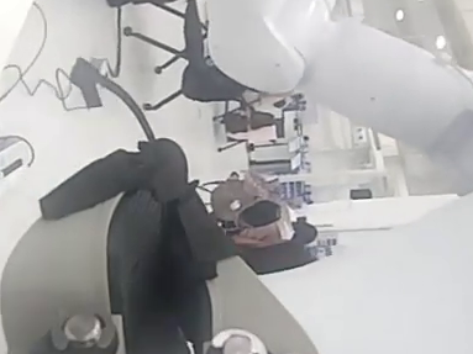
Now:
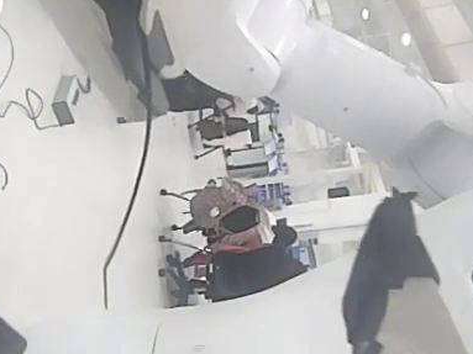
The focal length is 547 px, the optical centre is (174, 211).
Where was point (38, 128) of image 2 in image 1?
[66, 109]
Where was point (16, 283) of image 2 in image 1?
hidden
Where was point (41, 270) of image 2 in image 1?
hidden
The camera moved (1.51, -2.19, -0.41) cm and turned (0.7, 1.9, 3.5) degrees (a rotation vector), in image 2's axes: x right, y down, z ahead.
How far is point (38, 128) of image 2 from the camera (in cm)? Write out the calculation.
In image 1: (66, 109)
Lens distortion: small
Without the rotation = (66, 109) rotated by (-0.7, -1.9, -3.5) degrees = (41, 123)
Disparity in y = 123 − 128 = -5 px, too small to triangulate
Depth by eye ≈ 243.5 cm
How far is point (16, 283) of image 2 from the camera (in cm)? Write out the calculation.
In image 1: hidden, so can't triangulate
Depth by eye ≈ 210.5 cm
